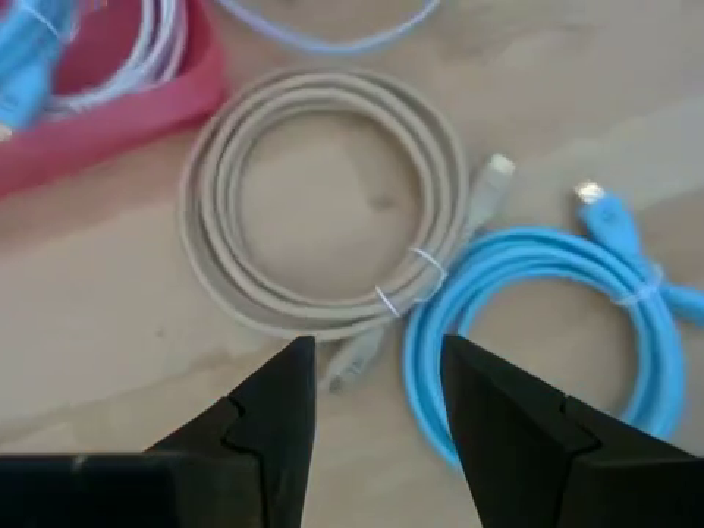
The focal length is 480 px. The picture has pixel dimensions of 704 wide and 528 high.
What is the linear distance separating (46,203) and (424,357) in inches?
9.03

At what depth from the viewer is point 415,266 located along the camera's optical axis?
255 mm

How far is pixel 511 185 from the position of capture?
268 millimetres

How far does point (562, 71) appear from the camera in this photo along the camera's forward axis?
270mm

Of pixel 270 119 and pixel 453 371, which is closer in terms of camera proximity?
pixel 453 371

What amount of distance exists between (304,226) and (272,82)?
0.271 feet

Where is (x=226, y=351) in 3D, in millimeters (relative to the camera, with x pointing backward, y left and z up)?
(-263, 71, -49)

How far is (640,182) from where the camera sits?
27.0 cm

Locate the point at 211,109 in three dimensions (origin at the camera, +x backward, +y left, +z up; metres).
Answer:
(-0.254, 0.076, 0.084)

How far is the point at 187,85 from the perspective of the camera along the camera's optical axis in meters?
0.217

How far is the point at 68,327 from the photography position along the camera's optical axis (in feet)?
0.857

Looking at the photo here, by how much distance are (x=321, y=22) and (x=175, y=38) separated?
81 mm

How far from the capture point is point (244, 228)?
10.43 inches

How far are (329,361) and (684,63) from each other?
10.18 inches

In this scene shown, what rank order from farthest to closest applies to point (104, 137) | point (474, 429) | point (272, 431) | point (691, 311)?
point (691, 311) > point (104, 137) > point (474, 429) > point (272, 431)

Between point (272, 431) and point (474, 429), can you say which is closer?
point (272, 431)

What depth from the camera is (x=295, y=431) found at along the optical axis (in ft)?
0.257
